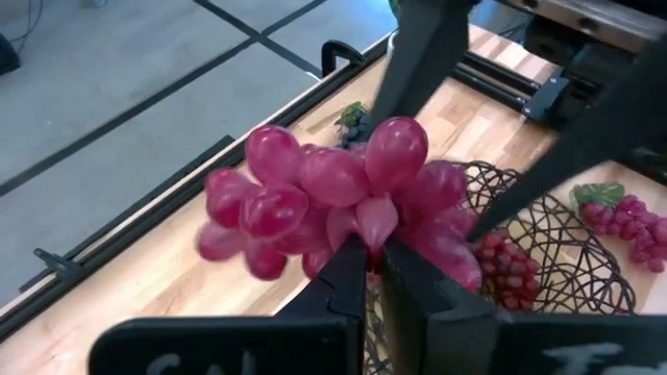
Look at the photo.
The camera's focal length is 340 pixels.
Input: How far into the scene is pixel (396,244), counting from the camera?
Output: It's 95 millimetres away.
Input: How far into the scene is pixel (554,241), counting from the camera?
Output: It's 410 millimetres away.
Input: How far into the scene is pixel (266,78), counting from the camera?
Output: It's 1988 millimetres away.
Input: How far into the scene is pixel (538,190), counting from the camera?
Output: It's 104 millimetres away.
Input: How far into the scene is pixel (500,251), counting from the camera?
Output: It's 415 millimetres away.
